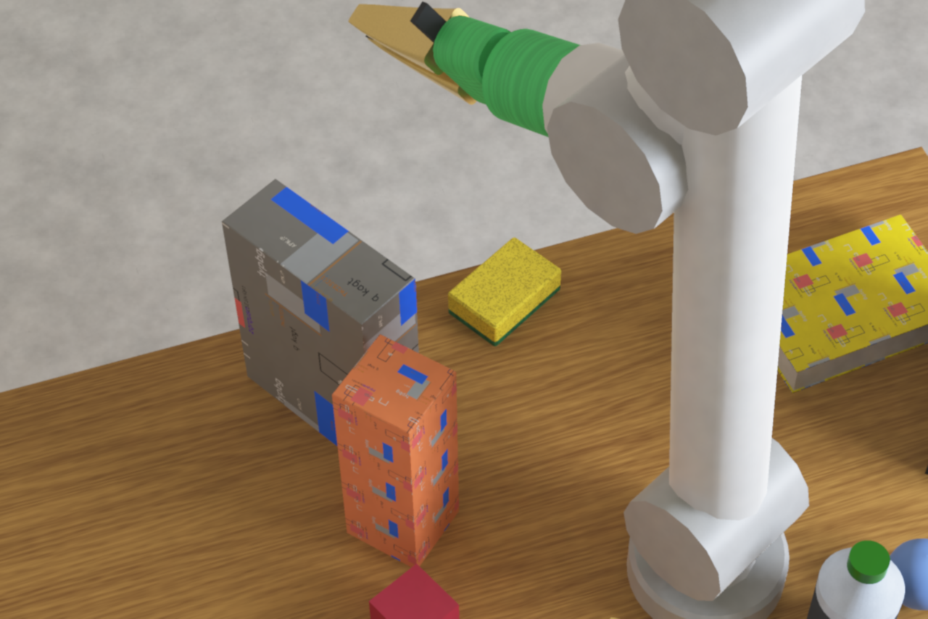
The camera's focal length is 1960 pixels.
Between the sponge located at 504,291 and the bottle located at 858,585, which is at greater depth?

The sponge

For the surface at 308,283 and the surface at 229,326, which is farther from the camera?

The surface at 229,326

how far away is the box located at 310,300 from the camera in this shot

1.52 m

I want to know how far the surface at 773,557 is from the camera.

1.56 m

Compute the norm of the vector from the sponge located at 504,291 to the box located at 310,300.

0.26 m

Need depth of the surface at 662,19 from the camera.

1.11 m

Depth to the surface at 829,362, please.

1.69 m

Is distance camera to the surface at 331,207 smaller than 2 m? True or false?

False

